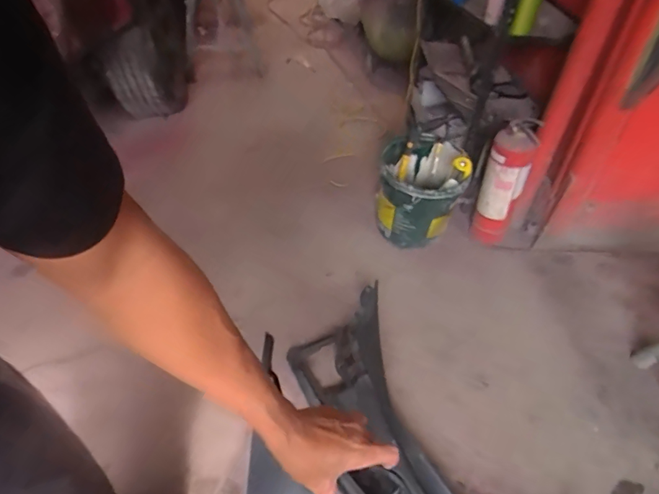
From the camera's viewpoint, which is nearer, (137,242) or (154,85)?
(137,242)

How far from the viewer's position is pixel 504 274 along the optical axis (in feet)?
5.068

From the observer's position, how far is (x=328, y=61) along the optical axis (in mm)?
2617

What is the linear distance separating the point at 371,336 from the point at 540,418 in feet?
1.696

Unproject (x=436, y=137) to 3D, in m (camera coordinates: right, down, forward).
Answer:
(0.363, -0.369, 1.550)

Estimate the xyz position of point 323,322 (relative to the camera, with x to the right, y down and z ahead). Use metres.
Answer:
(-0.017, 0.241, 1.446)

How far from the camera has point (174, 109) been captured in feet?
7.365

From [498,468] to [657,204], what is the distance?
1.023 meters

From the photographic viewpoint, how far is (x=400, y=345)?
4.627ft

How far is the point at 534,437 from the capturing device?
47.37 inches

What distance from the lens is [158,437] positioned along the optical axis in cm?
121.2

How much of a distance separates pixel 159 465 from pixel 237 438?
0.199 m

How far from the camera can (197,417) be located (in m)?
1.260

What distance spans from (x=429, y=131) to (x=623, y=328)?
875 millimetres

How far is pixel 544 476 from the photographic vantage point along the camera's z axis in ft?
3.666

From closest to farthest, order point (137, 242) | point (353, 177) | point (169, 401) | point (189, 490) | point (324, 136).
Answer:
point (137, 242)
point (189, 490)
point (169, 401)
point (353, 177)
point (324, 136)

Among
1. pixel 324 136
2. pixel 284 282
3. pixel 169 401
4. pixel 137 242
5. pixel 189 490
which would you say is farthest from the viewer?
pixel 324 136

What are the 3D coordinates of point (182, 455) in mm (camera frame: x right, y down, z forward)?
(-378, 539, 1172)

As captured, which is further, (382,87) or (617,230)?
(382,87)

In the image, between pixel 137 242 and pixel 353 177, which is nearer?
pixel 137 242

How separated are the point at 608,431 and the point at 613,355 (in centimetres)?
24.1

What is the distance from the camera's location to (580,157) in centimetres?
145.9

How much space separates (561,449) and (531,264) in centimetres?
61.6
